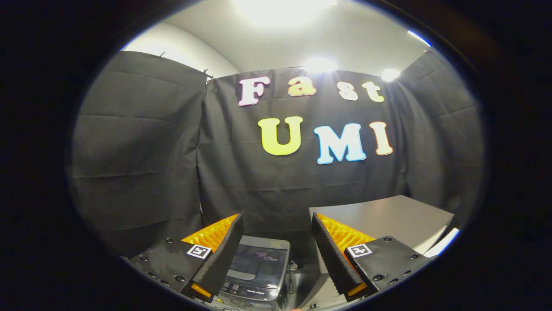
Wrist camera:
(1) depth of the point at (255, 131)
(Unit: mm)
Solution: 1009 millimetres from the camera.
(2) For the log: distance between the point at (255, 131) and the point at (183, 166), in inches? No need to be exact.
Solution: Looks like 23 inches.
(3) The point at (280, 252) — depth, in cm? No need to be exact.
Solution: Depth: 41 centimetres.
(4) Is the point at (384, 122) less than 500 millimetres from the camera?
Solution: nope
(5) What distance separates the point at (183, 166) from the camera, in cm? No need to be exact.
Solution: Somewhere near 77 centimetres.
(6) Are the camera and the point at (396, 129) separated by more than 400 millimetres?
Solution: yep
